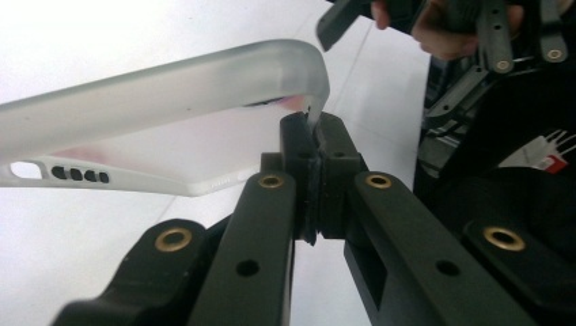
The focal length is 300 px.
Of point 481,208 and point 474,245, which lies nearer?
point 474,245

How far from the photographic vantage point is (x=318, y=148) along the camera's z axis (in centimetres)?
9.7

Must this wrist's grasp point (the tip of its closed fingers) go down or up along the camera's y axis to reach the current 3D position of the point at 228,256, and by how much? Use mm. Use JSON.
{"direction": "down", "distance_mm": 22}

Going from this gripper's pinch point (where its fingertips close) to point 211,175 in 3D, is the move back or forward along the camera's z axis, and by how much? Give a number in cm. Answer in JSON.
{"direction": "forward", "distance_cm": 7.1}

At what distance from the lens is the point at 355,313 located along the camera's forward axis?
22.7cm

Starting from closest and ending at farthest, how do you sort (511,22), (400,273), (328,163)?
(400,273)
(328,163)
(511,22)

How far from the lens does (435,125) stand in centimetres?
17.5

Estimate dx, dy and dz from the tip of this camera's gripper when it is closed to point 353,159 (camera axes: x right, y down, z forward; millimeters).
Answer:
(15, 4, -21)

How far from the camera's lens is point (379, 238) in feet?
0.21

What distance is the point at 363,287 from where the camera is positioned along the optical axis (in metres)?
0.08

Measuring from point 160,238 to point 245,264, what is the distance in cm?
2.1

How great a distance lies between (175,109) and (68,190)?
0.657 feet

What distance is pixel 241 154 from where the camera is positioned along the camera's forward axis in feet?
0.55

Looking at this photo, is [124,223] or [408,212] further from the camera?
[124,223]

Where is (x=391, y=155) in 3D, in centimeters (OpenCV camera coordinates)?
(11.6, -0.9, 33.1)

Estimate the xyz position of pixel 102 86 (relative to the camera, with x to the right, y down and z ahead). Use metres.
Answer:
(-0.052, -0.021, 0.081)

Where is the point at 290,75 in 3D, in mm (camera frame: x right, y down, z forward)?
(1, -27, 91)

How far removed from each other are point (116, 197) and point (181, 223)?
20.2 centimetres

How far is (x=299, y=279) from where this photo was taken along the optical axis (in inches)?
9.11

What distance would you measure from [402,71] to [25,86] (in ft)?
1.46

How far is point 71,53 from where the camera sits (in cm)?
30.5

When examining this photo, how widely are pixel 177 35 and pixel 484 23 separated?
320 mm

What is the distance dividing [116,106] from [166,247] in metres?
0.05

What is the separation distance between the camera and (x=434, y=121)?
0.17 metres

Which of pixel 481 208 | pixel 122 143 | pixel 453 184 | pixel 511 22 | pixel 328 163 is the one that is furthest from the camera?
pixel 453 184

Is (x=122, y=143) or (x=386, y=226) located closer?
(x=386, y=226)

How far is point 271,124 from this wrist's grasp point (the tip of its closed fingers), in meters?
0.04
